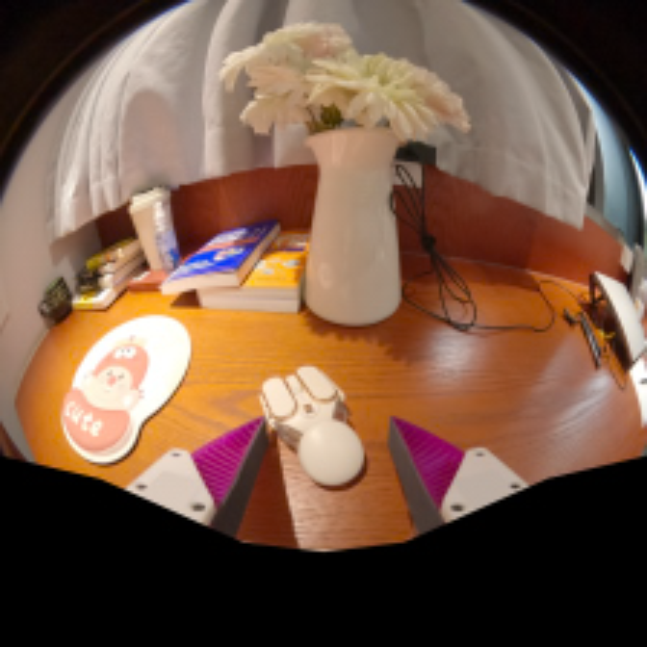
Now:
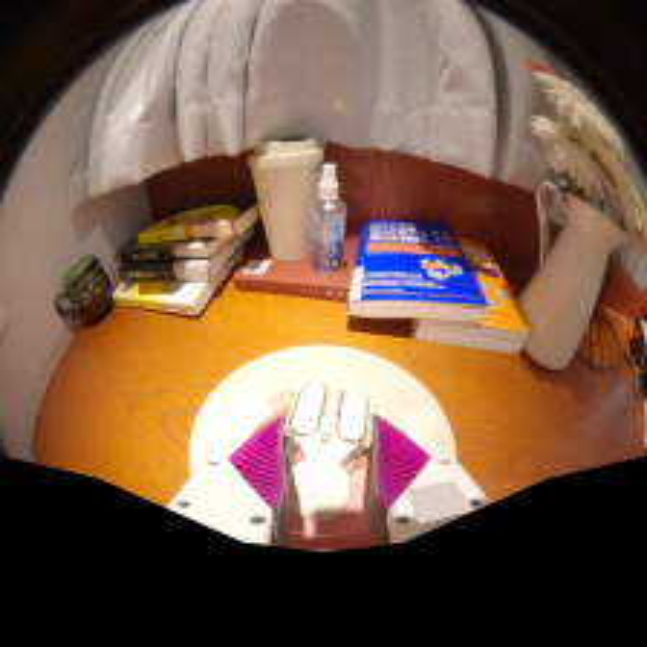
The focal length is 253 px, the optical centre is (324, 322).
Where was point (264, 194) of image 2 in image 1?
[137, 229]
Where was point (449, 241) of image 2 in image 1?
[261, 233]
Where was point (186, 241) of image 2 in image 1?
[105, 263]
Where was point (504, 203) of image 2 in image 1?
hidden
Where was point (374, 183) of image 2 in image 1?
[218, 204]
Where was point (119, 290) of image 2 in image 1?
[76, 299]
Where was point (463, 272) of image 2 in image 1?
[243, 251]
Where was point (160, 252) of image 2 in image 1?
[94, 272]
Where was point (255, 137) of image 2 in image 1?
[126, 195]
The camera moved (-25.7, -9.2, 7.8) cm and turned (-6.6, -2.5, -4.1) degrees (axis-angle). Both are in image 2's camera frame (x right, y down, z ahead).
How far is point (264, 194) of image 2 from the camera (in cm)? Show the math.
Match in image 1: (137, 229)
Lens distortion: too large to triangulate
Depth by eye: about 27.1 cm
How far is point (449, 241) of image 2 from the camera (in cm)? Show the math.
Match in image 1: (261, 233)
Lens distortion: too large to triangulate
Depth by eye: about 31.5 cm
